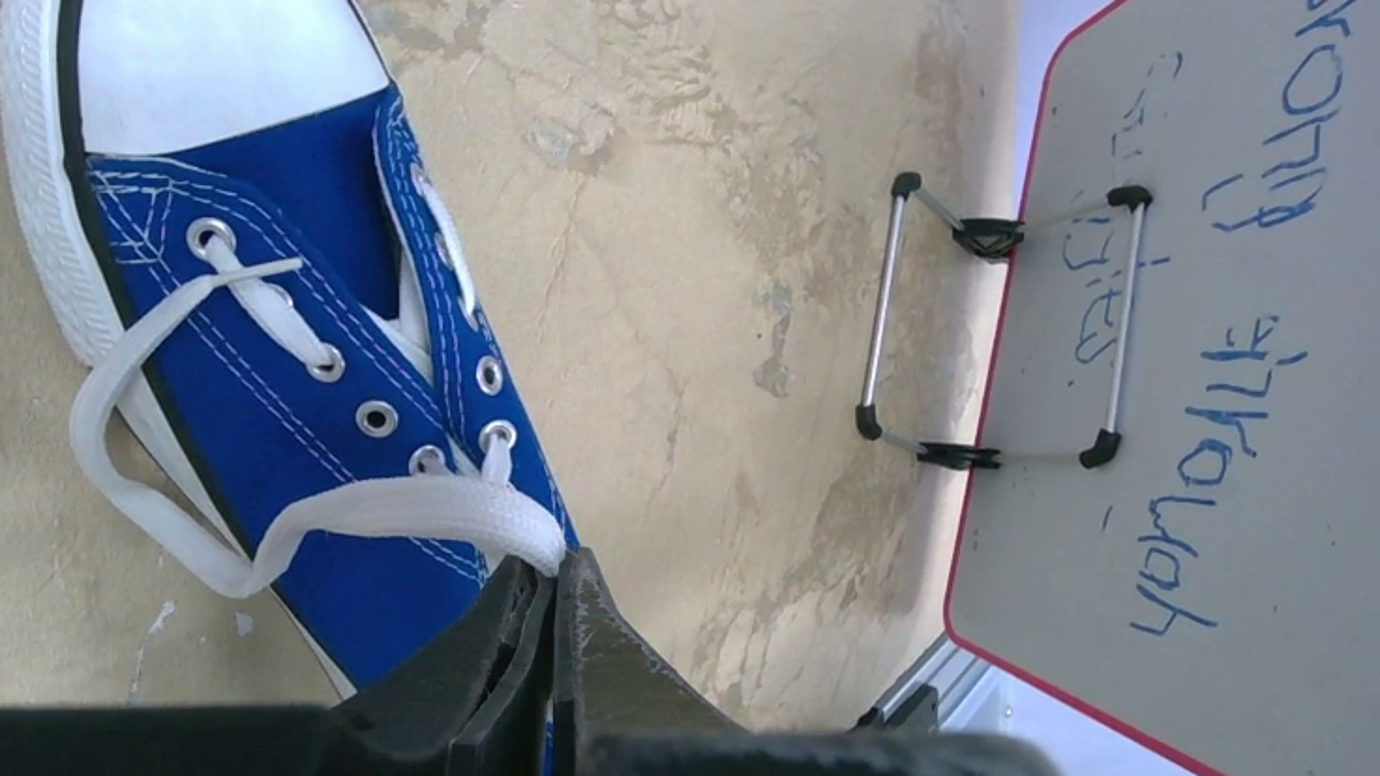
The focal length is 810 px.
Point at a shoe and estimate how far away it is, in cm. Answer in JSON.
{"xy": [239, 229], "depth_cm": 16.8}
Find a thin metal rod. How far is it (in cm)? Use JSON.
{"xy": [897, 214], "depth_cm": 47.4}
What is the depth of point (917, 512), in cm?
55.3
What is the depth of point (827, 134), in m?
0.413
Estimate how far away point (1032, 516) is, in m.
0.482
